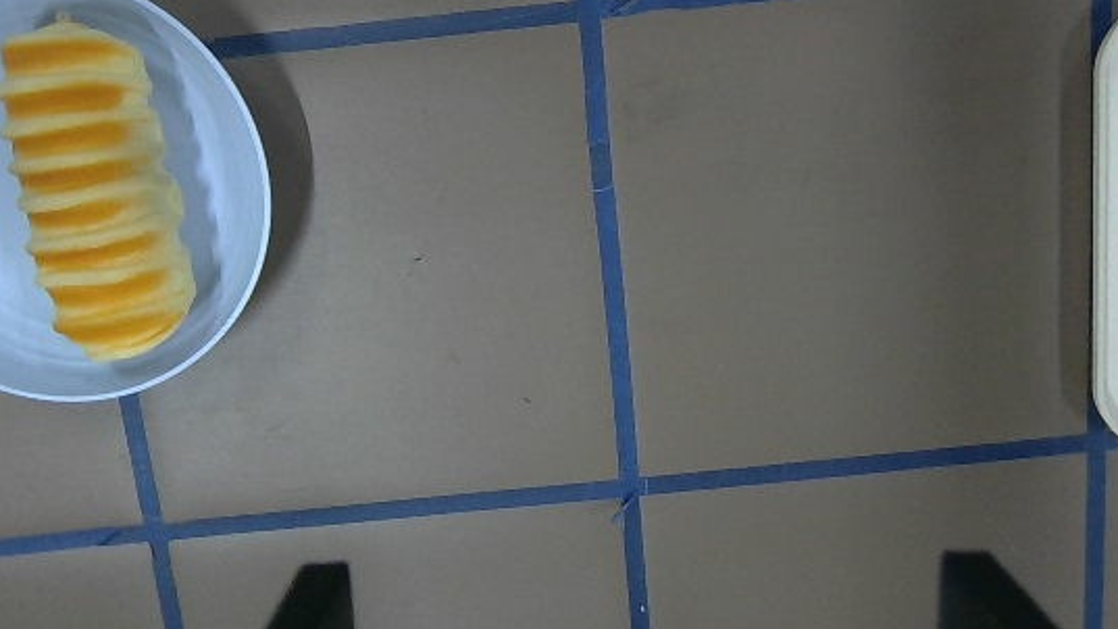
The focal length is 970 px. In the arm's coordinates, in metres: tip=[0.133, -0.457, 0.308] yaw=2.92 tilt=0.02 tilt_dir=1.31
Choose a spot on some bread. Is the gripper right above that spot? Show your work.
Bread: at (103, 205)
Where the gripper would land: (595, 266)
Offset right in the picture ≈ -0.215 m
Offset up in the picture ≈ 0.041 m
Picture right, in the arm's axes = (cos(yaw), sin(yaw)) = (cos(2.92), sin(2.92)) = (-0.976, 0.220)
Picture up, in the arm's axes = (-sin(yaw), cos(yaw)) = (-0.220, -0.976)
Move = offset right * picture right + offset up * picture up = -0.215 * (-0.976, 0.220) + 0.041 * (-0.220, -0.976) = (0.201, -0.087) m
New position = tip + move = (0.133, -0.457) + (0.201, -0.087) = (0.334, -0.544) m
Distance to move = sqrt(0.201^2 + (-0.087)^2) = 0.219 m
Lined up (within 0.02 m)? 0.219 >= 0.02, so no
